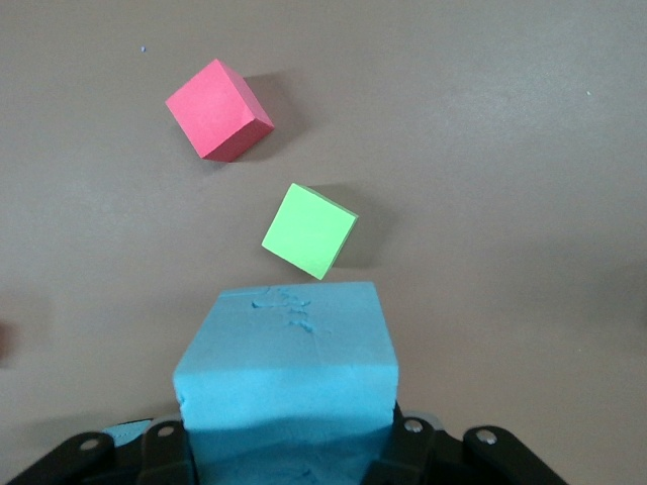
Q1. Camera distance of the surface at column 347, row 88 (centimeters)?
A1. About 36.3cm

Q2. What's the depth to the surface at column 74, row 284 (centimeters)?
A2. About 44.6cm

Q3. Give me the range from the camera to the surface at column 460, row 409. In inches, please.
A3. About 15.2in

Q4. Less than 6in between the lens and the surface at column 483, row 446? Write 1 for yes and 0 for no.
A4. 1

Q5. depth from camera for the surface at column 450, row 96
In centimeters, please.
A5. About 34.8cm

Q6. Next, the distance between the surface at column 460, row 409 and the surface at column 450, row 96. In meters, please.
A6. About 0.299m

